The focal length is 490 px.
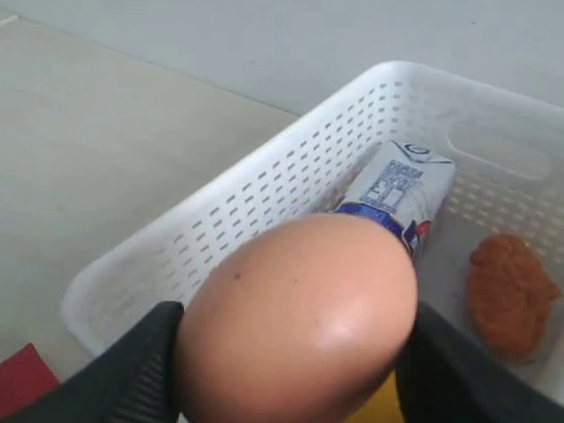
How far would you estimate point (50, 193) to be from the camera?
13.59 inches

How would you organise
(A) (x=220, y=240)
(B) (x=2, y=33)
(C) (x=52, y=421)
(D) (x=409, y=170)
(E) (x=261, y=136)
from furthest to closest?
(B) (x=2, y=33) → (E) (x=261, y=136) → (D) (x=409, y=170) → (A) (x=220, y=240) → (C) (x=52, y=421)

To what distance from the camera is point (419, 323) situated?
0.342ft

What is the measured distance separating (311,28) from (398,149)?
12.1 cm

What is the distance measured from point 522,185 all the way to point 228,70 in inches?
10.02

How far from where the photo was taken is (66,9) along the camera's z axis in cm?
50.2

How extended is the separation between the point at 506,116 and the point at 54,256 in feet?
0.873

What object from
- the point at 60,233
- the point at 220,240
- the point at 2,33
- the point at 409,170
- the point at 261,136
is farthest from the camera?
the point at 2,33

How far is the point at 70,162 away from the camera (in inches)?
14.50

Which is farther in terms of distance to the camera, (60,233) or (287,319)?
(60,233)

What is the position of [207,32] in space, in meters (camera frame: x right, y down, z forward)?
(-0.060, -0.145, 0.401)

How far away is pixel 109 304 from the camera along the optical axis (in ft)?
0.598

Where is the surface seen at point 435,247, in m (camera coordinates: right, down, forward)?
(0.087, 0.020, 0.281)

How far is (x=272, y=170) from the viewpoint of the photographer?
230 millimetres

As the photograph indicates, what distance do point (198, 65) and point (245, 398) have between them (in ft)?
1.268

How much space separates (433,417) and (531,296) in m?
0.159

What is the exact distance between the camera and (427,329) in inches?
3.97

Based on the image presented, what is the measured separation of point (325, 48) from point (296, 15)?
30mm

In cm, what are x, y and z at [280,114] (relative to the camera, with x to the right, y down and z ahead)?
(-0.1, -7.8, 39.7)

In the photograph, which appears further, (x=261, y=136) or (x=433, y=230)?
(x=261, y=136)

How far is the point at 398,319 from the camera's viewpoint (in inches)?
3.83

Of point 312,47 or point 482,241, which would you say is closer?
point 482,241

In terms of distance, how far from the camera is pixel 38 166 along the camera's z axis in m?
0.367
